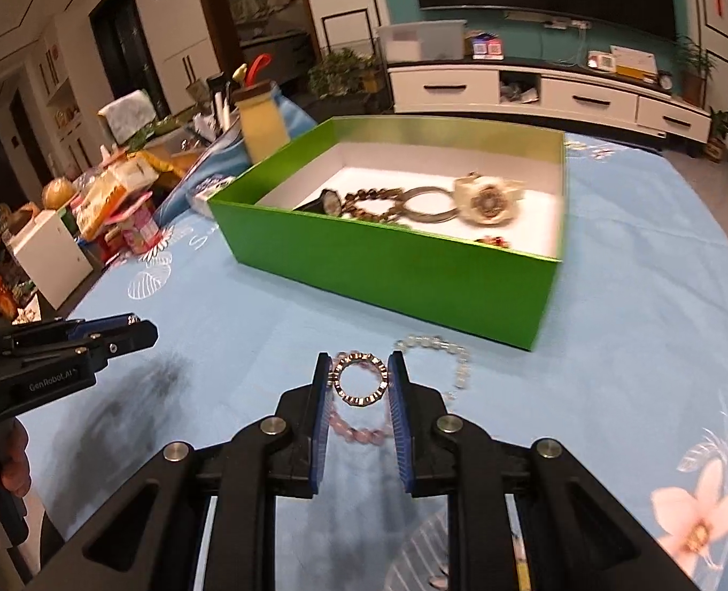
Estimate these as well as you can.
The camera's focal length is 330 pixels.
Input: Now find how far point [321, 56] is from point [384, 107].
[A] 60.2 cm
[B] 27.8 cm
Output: [A]
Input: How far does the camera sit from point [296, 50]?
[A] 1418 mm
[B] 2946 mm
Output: [B]
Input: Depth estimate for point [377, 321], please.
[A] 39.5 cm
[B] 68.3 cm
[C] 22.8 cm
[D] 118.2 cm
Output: [C]
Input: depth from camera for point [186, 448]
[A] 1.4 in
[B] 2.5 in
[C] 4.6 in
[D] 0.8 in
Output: [B]
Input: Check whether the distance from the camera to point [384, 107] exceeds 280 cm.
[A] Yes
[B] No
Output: [B]
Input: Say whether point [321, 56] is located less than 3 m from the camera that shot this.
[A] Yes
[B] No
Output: [A]
